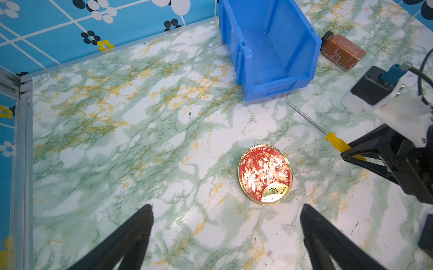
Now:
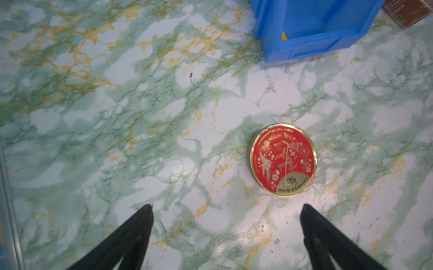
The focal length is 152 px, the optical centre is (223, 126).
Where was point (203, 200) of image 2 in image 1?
[201, 218]
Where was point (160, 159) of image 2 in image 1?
[164, 183]
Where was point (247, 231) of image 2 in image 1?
[242, 245]
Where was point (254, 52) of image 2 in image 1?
[238, 94]
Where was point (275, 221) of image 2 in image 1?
[266, 233]
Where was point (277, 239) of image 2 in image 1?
[270, 251]
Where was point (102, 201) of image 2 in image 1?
[112, 224]
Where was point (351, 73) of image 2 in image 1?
[313, 105]
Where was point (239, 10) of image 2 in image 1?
[224, 67]
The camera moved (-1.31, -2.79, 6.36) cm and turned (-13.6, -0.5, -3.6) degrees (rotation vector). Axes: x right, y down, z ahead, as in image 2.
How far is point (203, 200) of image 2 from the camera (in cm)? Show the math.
Match in image 1: (201, 218)
Lens distortion: small, but non-square pixels can throw off triangulation
Depth ≈ 24.6 cm
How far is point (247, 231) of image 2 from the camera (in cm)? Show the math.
Match in image 1: (242, 245)
Lens distortion: small, but non-square pixels can throw off triangulation
Depth ≈ 24.2 cm
